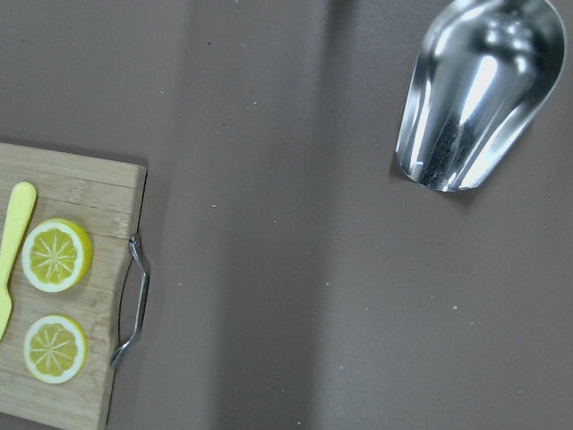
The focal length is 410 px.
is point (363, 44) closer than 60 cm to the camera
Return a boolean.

true

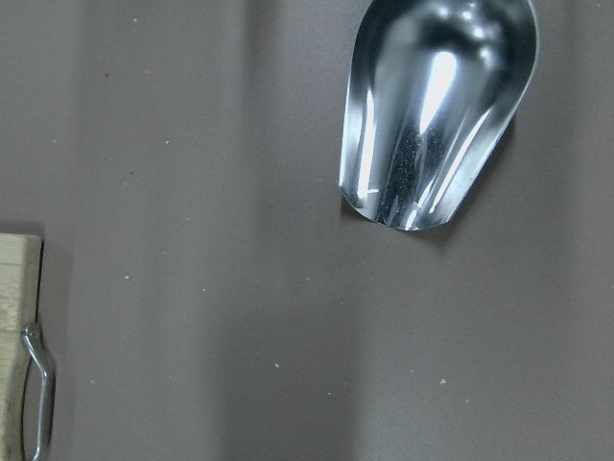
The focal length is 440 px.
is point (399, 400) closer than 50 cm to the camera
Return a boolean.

true

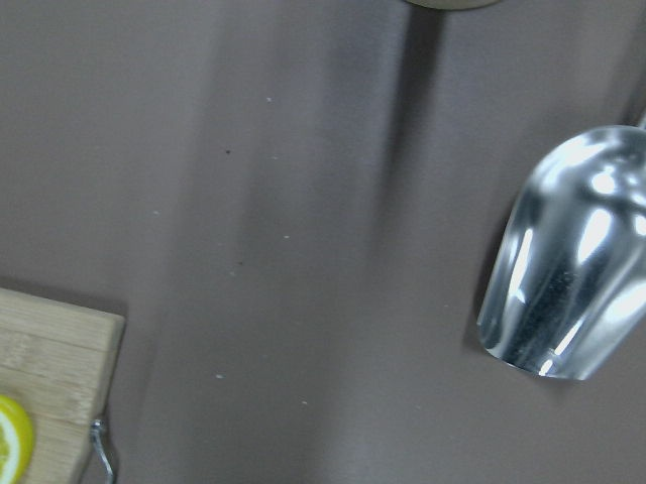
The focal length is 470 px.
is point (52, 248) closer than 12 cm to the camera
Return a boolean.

false

